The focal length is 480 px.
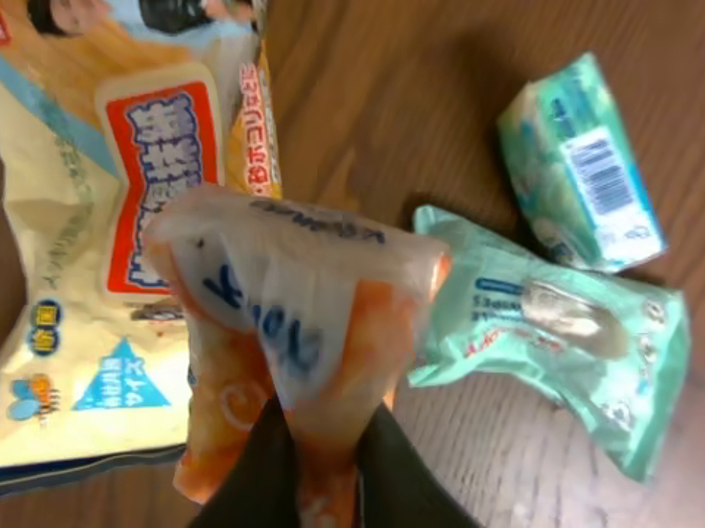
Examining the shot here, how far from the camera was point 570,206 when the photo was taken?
0.179 metres

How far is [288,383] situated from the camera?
76mm

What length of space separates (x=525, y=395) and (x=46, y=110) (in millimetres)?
235

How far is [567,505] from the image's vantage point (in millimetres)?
230

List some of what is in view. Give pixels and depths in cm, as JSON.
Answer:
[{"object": "teal packet", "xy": [554, 317], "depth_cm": 19.3}, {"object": "orange-and-white packet", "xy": [288, 317], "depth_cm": 7.5}]

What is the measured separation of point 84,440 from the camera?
17.0 cm

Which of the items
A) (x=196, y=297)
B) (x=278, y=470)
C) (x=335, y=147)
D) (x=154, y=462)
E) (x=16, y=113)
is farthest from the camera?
(x=335, y=147)

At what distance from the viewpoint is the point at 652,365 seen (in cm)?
19.9

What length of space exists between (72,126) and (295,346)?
0.154 m

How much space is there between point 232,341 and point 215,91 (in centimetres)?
12.0

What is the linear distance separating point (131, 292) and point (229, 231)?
0.358 ft

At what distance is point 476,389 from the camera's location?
22.6cm

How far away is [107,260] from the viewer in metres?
0.171

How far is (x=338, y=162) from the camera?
0.715ft

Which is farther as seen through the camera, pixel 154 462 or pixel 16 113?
pixel 154 462

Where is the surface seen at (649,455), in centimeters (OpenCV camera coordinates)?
(11.9, 7.7, 20.0)

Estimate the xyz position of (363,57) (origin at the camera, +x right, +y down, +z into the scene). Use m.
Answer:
(0.005, -0.094, 0.218)

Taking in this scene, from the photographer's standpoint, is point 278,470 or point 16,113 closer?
point 278,470
